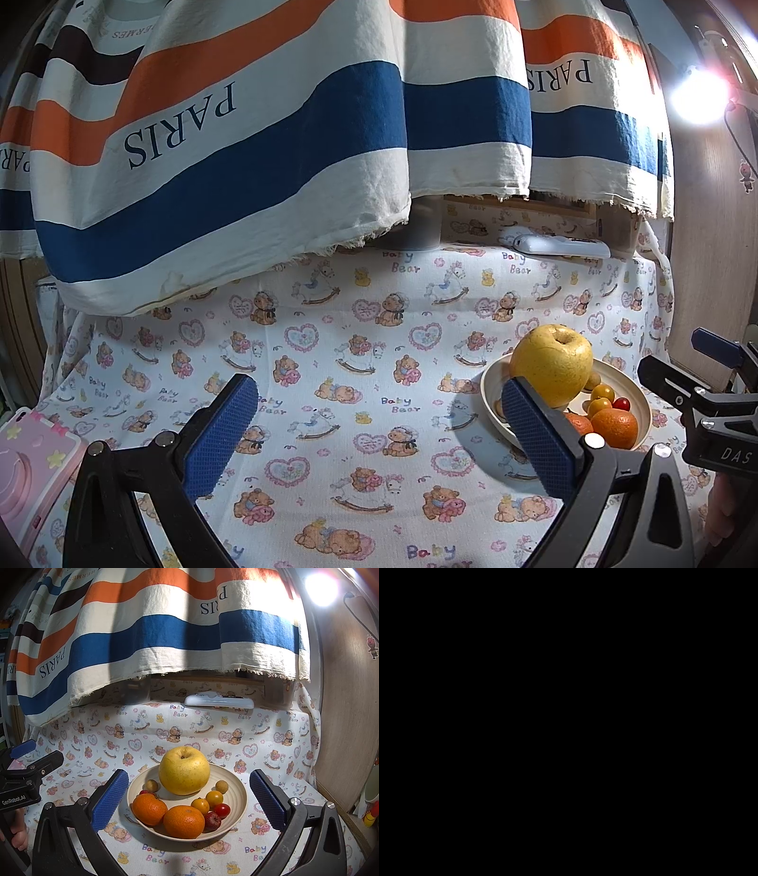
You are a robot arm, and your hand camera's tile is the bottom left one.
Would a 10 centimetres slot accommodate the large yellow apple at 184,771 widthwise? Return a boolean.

true

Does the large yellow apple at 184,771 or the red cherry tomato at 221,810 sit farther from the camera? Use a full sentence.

From the camera's viewpoint, the farther of the large yellow apple at 184,771 and the red cherry tomato at 221,810 is the large yellow apple.

